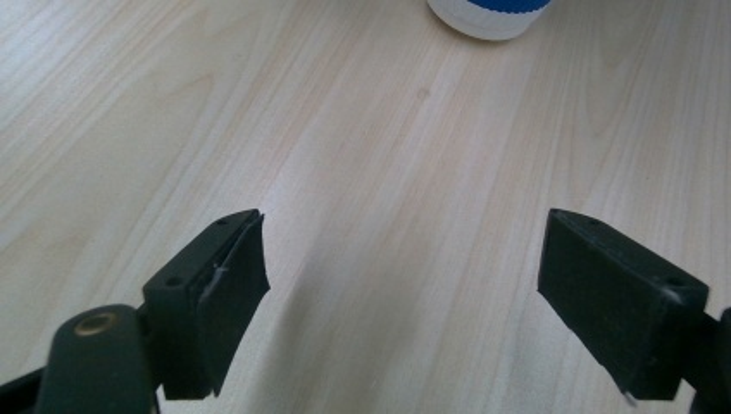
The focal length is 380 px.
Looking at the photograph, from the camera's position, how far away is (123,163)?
0.477 ft

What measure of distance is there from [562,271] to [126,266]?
14.0cm

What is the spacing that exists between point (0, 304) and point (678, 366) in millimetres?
187

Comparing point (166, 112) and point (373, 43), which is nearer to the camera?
point (166, 112)

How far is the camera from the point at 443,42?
182mm

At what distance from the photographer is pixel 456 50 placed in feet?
0.59

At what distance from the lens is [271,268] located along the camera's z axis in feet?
0.45

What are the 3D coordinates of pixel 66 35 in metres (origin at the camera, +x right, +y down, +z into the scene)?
(-0.130, -0.075, 0.161)

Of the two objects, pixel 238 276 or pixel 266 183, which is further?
pixel 266 183

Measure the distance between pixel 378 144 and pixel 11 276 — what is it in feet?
0.46

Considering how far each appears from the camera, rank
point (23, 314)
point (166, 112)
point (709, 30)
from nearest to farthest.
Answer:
point (23, 314)
point (166, 112)
point (709, 30)

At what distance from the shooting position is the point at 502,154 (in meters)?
0.17

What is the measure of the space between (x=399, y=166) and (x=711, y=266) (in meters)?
0.14

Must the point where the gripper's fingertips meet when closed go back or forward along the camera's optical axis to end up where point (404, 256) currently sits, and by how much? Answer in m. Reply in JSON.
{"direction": "forward", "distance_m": 0.031}

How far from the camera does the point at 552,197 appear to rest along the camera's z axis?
16.0cm

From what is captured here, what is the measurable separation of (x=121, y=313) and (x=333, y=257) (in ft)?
0.28

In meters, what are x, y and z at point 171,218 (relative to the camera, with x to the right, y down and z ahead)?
(-0.073, 0.004, 0.140)

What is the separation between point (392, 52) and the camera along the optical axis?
0.18 metres

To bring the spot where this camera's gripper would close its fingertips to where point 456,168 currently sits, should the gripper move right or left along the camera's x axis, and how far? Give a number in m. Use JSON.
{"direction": "right", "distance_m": 0.029}

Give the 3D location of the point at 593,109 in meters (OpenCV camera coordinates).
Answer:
(0.109, -0.047, 0.178)

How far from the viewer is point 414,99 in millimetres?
169

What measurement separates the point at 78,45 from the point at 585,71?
23.5cm

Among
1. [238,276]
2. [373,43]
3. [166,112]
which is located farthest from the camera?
[373,43]

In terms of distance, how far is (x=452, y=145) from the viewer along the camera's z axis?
0.535 feet

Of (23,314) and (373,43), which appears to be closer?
(23,314)

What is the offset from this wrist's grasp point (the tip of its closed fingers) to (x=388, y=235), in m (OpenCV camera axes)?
(-0.001, 0.004, 0.033)

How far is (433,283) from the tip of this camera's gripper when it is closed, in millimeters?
40
